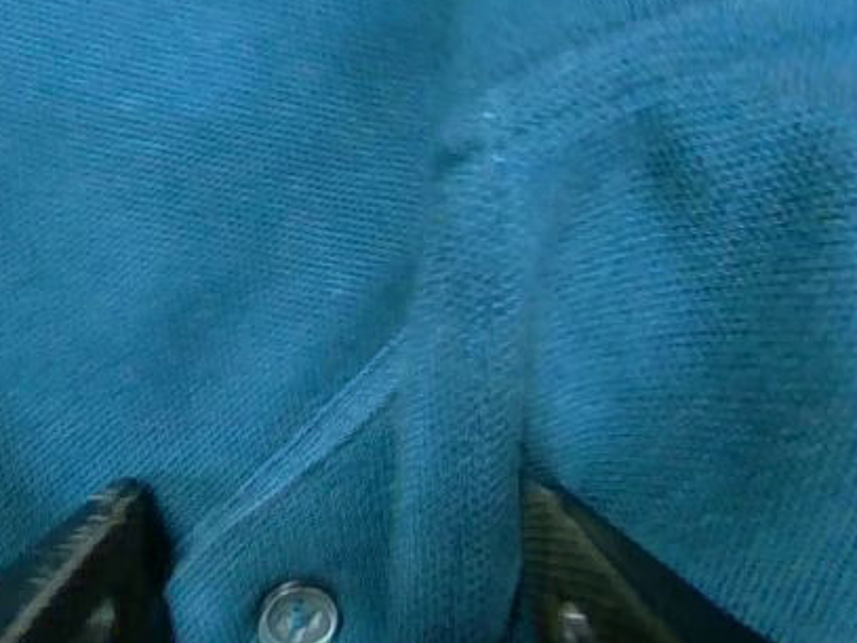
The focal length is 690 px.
The three-part move needed to put the fingertips on the shirt at (106, 140) is 1.5 in left, 1.8 in up and 1.2 in forward.
